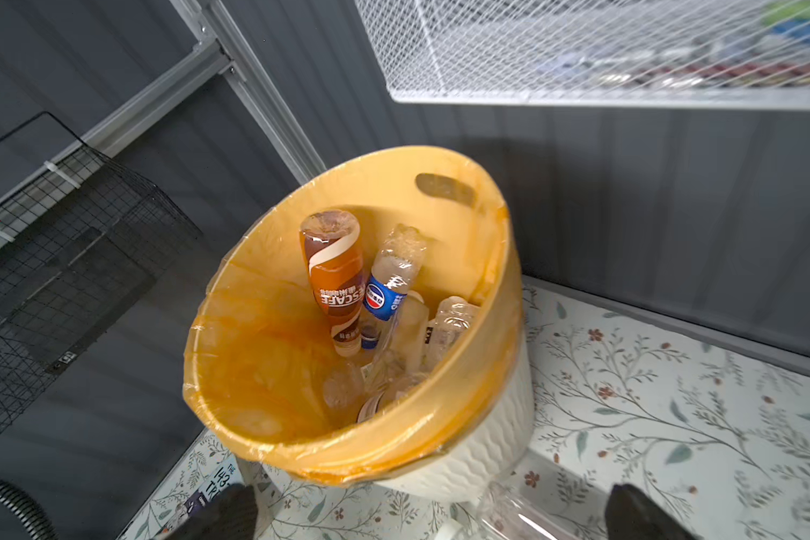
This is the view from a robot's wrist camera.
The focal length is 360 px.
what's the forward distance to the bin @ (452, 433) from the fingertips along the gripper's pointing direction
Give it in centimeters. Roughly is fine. 11
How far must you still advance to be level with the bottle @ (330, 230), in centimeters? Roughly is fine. 28
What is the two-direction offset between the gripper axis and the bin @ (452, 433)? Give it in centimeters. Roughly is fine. right by 1 / down by 9
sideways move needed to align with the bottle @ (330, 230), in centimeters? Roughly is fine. left by 10
